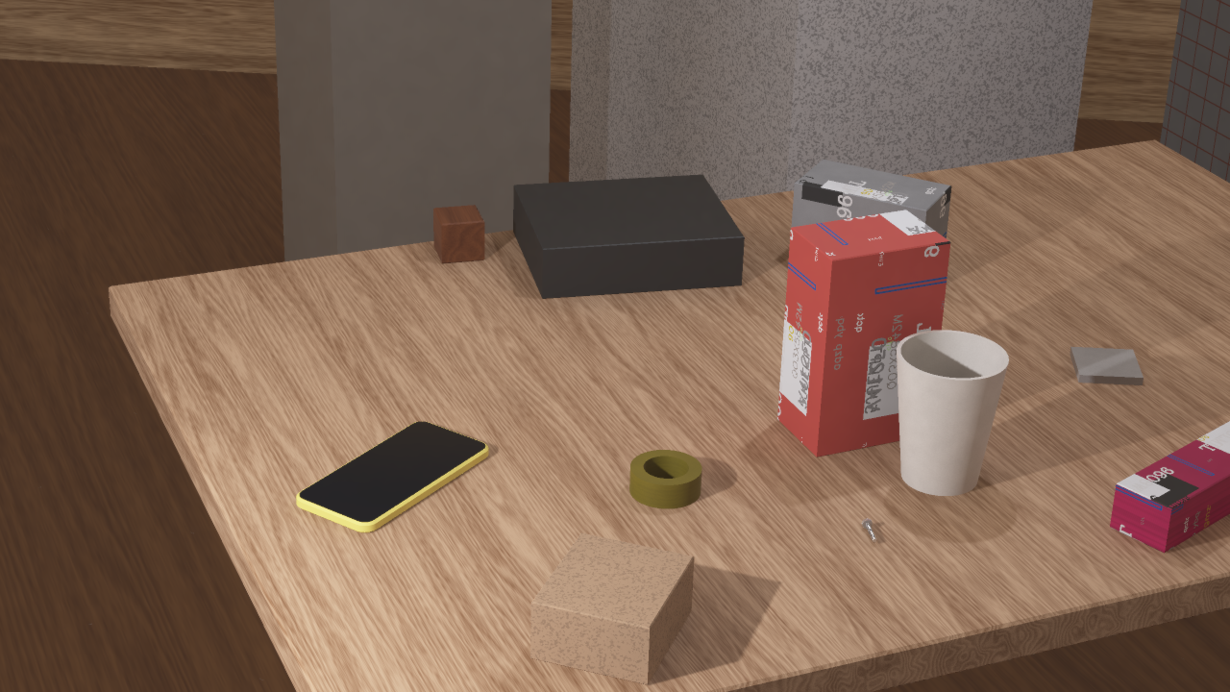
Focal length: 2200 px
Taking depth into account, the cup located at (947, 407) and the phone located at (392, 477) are thirty-nine centimetres apart.
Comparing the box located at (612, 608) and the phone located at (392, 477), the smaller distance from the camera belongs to the box.
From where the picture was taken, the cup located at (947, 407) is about one hundred fifty-two centimetres away.
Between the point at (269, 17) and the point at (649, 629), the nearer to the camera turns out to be the point at (649, 629).
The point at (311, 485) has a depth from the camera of one hundred fifty-three centimetres.
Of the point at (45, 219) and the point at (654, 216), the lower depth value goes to the point at (654, 216).
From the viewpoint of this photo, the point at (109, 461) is three hundred seventeen centimetres away.
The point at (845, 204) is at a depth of one hundred eighty-five centimetres.
